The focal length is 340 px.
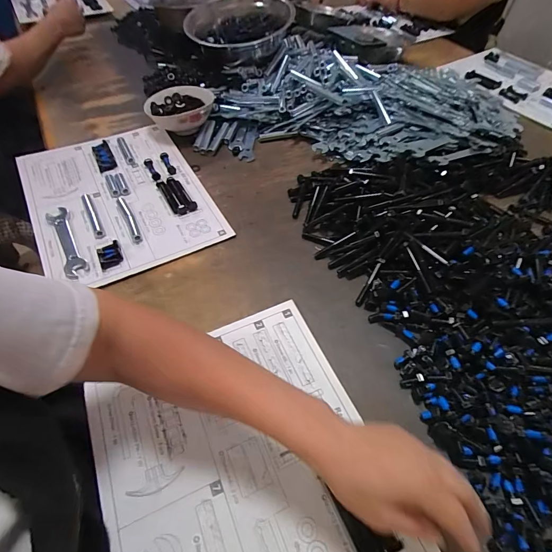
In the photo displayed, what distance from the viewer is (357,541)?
12.89 inches

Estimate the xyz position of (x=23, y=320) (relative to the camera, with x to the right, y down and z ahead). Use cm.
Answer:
(-18.0, 3.2, 24.3)

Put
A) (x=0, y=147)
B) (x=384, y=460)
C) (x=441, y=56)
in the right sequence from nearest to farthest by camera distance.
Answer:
(x=384, y=460), (x=0, y=147), (x=441, y=56)

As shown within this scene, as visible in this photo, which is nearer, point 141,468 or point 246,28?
point 141,468

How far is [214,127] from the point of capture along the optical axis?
0.740 m

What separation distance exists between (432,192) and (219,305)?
0.396m

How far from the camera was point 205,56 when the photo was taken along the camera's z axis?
2.599 ft

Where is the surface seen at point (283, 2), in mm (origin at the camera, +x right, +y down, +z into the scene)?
(18, -671, 838)

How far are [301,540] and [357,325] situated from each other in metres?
0.254

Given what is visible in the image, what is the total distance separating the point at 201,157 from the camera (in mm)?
701

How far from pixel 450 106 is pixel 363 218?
43.9 centimetres

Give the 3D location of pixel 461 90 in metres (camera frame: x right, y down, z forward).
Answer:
(0.436, -0.437, 0.803)

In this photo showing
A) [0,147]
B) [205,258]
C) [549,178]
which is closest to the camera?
[205,258]

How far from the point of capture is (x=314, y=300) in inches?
19.67

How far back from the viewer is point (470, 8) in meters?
1.219

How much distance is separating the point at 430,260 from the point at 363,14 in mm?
1353

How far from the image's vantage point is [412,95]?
2.538ft

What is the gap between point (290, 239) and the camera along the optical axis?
57.0 centimetres

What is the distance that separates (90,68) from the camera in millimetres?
968

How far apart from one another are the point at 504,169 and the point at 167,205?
64.5 cm

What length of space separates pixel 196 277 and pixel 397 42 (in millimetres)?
934

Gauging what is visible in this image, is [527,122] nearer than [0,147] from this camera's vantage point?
No

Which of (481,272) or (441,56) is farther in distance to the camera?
(441,56)
